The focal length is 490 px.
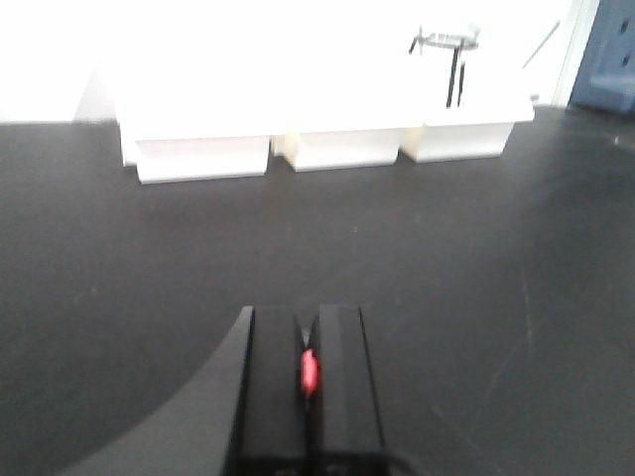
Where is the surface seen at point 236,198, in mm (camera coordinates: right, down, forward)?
(-66, -17, 472)

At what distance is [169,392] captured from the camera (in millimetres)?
262

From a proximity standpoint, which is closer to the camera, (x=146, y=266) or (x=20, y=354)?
(x=20, y=354)

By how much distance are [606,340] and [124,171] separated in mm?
445

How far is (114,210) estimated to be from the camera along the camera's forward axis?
433 millimetres

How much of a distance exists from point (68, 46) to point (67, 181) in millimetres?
211

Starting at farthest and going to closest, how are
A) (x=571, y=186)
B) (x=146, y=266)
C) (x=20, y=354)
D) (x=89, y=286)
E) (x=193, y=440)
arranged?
(x=571, y=186)
(x=146, y=266)
(x=89, y=286)
(x=20, y=354)
(x=193, y=440)

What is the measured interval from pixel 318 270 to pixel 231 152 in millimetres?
182

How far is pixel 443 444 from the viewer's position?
7.4 cm

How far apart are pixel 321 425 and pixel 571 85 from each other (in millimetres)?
991

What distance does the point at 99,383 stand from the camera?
10.40 inches

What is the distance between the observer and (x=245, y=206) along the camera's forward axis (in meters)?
0.459

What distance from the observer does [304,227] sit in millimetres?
433

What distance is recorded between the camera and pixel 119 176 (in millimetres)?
496

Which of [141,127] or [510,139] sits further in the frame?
[510,139]

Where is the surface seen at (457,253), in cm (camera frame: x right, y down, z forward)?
(12.9, 3.1, 41.4)

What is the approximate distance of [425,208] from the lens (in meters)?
0.484

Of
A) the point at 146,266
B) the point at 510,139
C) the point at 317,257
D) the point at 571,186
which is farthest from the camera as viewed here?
the point at 510,139

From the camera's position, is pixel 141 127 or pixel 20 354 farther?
pixel 141 127

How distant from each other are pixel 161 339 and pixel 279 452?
0.786 feet

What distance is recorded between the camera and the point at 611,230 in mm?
471

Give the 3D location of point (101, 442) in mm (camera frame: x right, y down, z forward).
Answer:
(-96, 107, 233)

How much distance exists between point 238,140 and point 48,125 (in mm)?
279
